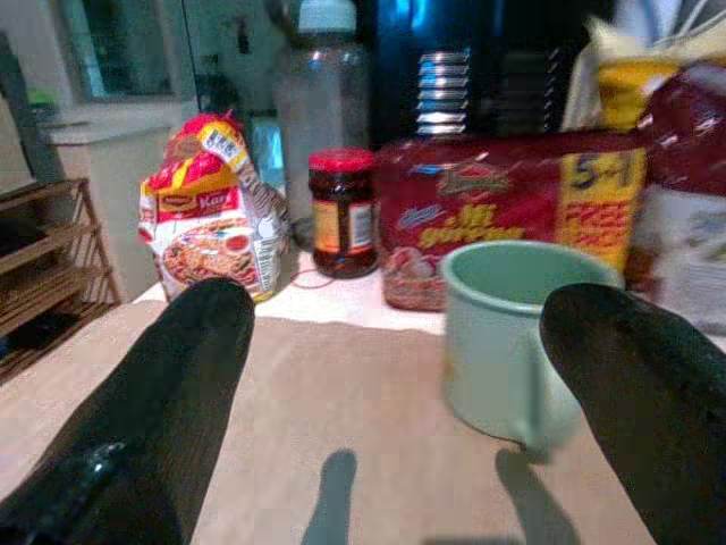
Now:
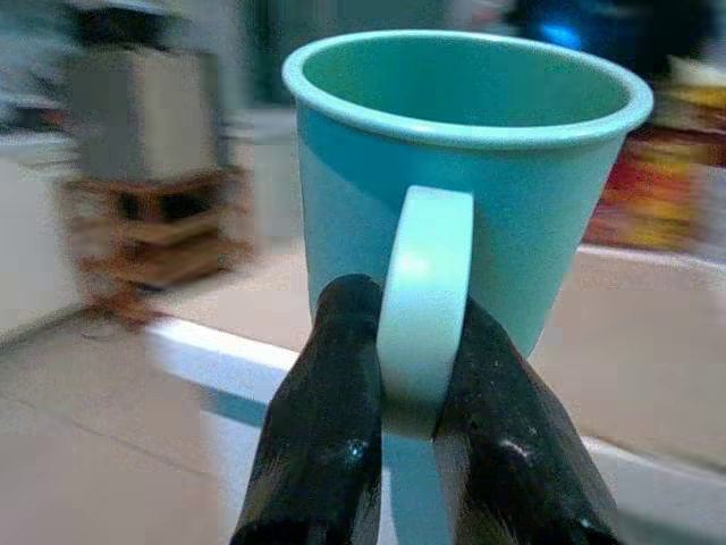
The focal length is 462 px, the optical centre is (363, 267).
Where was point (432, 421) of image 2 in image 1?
on the gripper
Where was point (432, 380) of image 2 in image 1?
moved
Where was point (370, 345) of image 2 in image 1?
on the gripper
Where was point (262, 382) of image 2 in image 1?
out of view
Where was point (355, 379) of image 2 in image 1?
on the gripper
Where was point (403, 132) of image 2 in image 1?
moved
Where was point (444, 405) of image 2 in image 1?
on the gripper
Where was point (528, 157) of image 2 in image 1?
moved
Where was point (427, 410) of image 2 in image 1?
on the gripper
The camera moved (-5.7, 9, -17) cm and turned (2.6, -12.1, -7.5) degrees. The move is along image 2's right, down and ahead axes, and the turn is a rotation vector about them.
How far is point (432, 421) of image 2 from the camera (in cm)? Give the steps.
In image 1: it moves with the camera, so can't triangulate
Depth by eye ≈ 7.4 cm
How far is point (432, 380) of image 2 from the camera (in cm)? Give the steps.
In image 1: it moved, so can't triangulate
Depth by eye ≈ 7.0 cm
